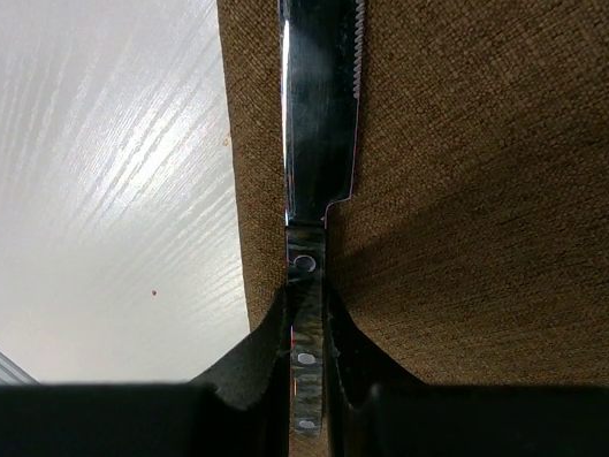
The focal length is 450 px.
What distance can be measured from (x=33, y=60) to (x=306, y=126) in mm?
94

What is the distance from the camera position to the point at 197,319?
195 mm

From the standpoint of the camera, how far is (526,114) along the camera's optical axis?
0.292 ft

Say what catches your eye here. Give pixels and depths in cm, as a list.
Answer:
- napkin [501,116]: 9.1 cm
- silver serrated blade [319,116]: 10.3 cm

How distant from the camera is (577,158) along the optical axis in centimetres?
9.1

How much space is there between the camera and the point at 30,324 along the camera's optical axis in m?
0.279

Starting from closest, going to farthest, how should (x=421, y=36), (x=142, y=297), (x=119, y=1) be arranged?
(x=421, y=36) < (x=119, y=1) < (x=142, y=297)

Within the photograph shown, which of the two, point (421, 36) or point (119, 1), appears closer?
point (421, 36)

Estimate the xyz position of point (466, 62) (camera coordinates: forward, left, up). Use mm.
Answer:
(88, -32, 33)

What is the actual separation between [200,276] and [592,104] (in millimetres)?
138

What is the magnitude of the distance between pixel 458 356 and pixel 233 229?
0.083 meters

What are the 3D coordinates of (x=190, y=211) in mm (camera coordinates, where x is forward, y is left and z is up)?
(152, 38, 6)

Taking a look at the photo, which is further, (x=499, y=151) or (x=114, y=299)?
(x=114, y=299)

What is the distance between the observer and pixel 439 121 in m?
0.097

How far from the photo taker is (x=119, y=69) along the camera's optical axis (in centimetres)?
12.7

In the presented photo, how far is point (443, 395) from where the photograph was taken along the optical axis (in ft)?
0.107

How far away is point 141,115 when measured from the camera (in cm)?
13.4
